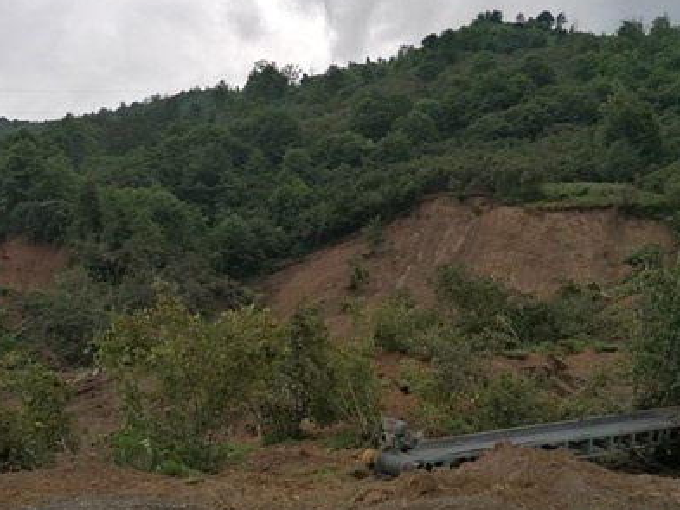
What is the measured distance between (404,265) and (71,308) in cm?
1514

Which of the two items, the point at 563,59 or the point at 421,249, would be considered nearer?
the point at 421,249

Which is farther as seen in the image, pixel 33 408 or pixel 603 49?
pixel 603 49

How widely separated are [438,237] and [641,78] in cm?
2136

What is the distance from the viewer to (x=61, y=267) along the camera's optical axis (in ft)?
136

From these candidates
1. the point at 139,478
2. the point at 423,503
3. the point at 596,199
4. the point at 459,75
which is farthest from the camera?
the point at 459,75

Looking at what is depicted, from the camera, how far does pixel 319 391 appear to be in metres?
15.6

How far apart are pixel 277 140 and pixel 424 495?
50229 millimetres

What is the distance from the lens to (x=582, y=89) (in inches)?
2104

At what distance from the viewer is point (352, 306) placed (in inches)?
949

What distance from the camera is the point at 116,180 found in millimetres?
51796

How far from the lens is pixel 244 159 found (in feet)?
182

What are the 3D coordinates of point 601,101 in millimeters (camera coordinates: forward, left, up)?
(52100, -14905, 8791)

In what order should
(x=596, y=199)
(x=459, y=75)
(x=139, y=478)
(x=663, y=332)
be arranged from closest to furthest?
(x=139, y=478) < (x=663, y=332) < (x=596, y=199) < (x=459, y=75)

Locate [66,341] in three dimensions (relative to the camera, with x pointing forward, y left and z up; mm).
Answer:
(33530, 10180, -3221)

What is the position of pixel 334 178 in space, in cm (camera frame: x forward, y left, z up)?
(4954, 29, 416)

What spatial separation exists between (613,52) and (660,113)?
15553mm

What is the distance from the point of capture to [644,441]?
1418 centimetres

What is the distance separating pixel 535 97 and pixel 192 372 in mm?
45788

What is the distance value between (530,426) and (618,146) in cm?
3007

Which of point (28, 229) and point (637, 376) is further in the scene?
point (28, 229)

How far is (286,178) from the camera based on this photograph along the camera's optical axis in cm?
5023

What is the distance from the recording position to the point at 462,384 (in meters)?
16.2
